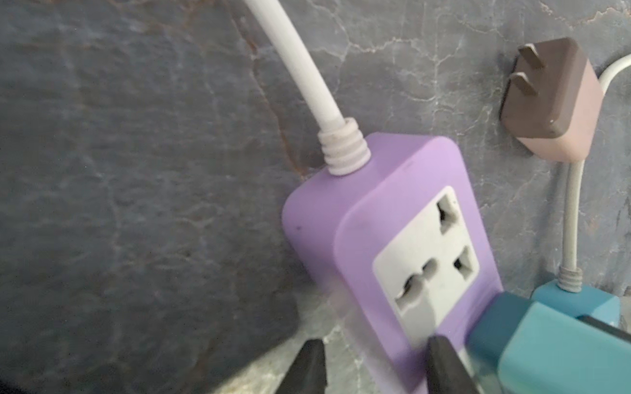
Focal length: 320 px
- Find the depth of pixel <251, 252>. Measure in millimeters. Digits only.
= 100
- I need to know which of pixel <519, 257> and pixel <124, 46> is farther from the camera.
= pixel <519, 257>
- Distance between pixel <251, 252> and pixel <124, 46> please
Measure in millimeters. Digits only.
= 57
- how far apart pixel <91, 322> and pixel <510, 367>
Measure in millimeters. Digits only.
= 107
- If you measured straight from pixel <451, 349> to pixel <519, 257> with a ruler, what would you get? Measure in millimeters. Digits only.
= 115
